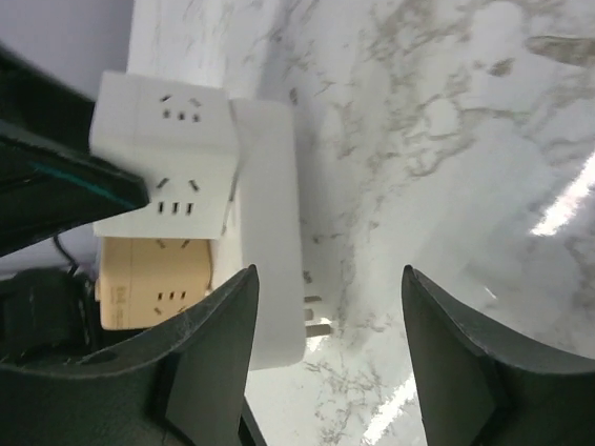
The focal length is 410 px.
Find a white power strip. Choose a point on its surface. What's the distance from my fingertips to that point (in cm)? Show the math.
Where the fingertips would meet: at (329, 278), depth ≈ 14.9 cm
White power strip: at (166, 130), depth ≈ 17.4 cm
Ahead = object depth - fingertip depth = 17.4 - 14.9 = 2.5 cm
Right of the fingertips ≈ -6.9 cm
Down from the fingertips ≈ -5.9 cm
Distance = √(ahead² + right² + down²) = √(2.5² + (-6.9)² + (-5.9)²) = 9.4 cm
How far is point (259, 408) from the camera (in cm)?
30.1
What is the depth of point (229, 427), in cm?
10.9
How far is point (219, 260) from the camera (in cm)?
22.2
